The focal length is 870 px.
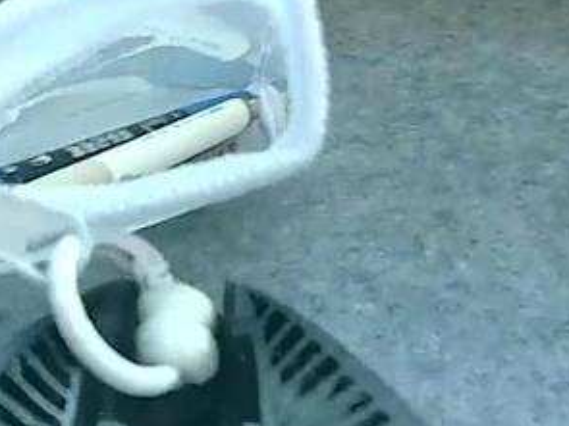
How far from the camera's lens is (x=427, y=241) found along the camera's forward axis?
0.952ft

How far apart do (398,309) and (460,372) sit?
27 mm

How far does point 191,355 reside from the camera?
0.345ft

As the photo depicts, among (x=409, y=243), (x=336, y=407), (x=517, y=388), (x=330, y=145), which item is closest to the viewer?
(x=336, y=407)

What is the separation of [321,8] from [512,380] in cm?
18.7

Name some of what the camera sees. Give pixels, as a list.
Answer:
- pen (143, 143)

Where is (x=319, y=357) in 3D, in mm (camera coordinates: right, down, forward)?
(4, 17, 104)

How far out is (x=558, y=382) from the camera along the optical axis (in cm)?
25.5

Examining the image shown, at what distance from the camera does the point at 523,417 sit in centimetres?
24.9

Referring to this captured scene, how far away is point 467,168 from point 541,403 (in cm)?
9.0

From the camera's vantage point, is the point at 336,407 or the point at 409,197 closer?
the point at 336,407

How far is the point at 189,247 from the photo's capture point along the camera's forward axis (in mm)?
293

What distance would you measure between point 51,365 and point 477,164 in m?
0.23

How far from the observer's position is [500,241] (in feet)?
0.95

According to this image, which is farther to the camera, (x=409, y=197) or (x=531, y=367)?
(x=409, y=197)

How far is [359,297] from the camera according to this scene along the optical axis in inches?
10.91

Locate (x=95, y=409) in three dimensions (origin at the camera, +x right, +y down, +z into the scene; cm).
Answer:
(-2.2, 2.2, 10.1)

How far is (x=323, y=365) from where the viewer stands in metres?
0.10
